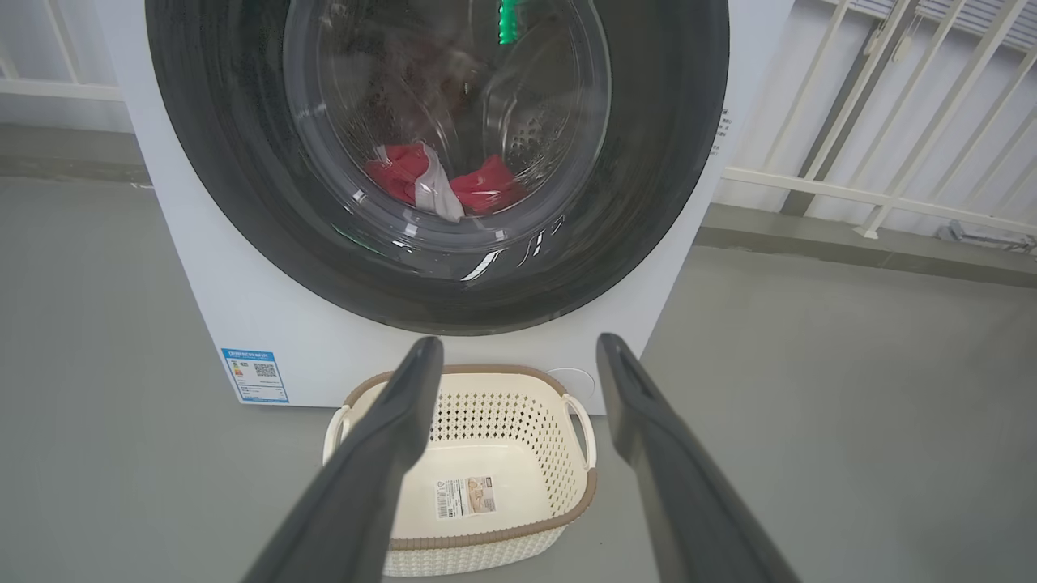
1. Would a ruler show the red garment seen at <488, 191> as wider than 40mm?
yes
2. So how far away from us is the basket seen at <498, 487> in this picture? Tell me briefly.
Depth: 546mm.
3. Let me check the distance from the basket seen at <498, 487> to the red garment seen at <488, 191>. Tell me briefly.
About 396mm, straight-line.
